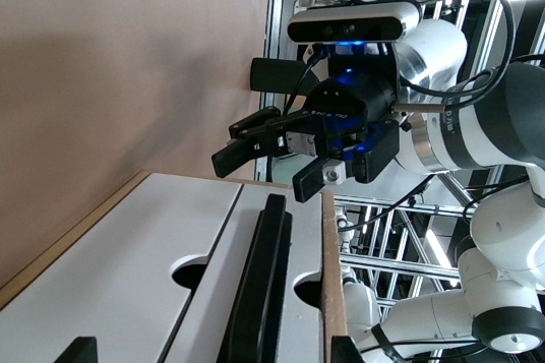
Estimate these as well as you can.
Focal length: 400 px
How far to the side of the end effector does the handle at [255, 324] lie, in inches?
Right by 0.7 inches.
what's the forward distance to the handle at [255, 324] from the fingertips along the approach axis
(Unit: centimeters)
About 1.8 centimeters.
